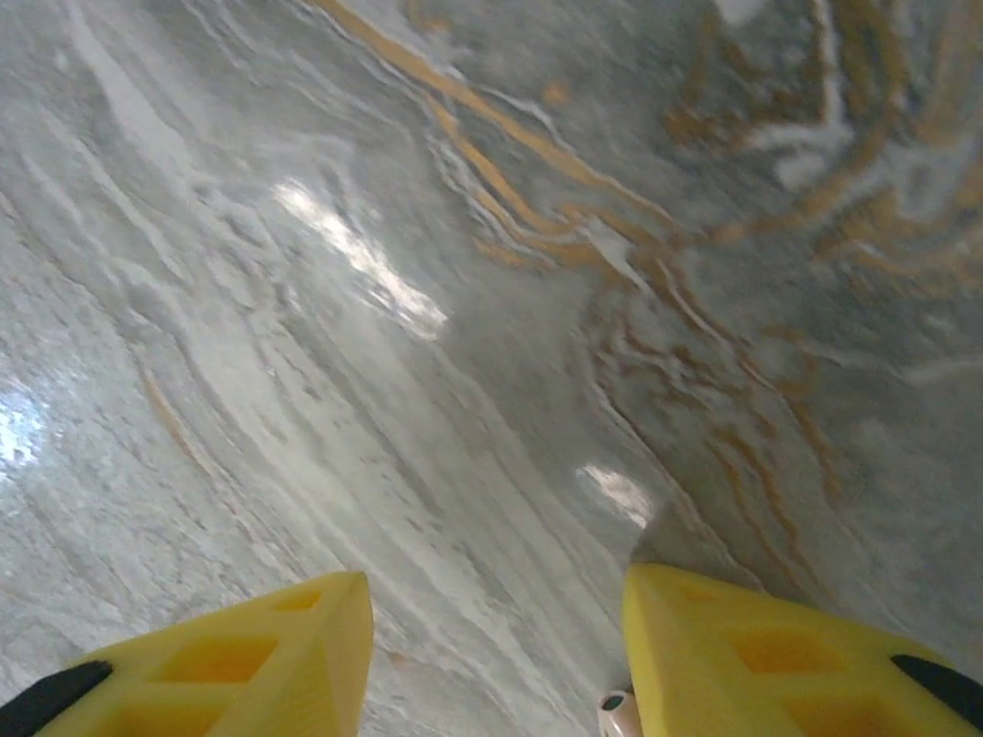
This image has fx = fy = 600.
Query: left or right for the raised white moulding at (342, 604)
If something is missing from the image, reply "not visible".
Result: not visible
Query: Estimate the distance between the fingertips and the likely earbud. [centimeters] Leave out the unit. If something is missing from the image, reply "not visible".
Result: 3.4
